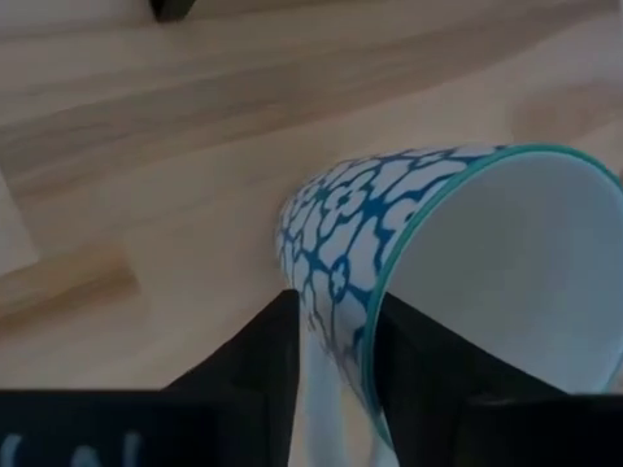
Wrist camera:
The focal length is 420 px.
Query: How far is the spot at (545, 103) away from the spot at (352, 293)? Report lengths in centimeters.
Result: 26.8 cm
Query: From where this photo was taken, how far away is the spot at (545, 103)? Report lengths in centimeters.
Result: 29.0 cm
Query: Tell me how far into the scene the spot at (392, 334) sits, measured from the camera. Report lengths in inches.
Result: 3.3 in
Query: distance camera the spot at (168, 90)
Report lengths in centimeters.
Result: 16.2 cm
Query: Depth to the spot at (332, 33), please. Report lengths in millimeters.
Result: 198 mm
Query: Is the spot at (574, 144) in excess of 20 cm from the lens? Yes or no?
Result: yes
